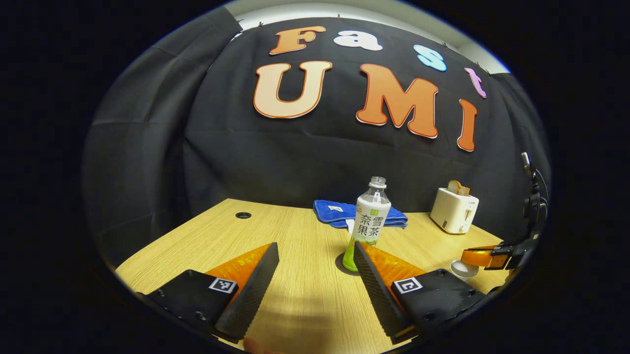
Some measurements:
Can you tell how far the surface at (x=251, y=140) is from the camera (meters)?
0.549 m or so.

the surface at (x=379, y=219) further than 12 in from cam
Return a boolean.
false

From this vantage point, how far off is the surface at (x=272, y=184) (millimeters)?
Depth: 597 mm.

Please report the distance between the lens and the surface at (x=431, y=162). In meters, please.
The depth is 0.530 m.

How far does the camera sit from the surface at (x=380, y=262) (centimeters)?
It's roughly 10.1 cm from the lens.

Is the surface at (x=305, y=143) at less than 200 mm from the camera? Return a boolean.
false

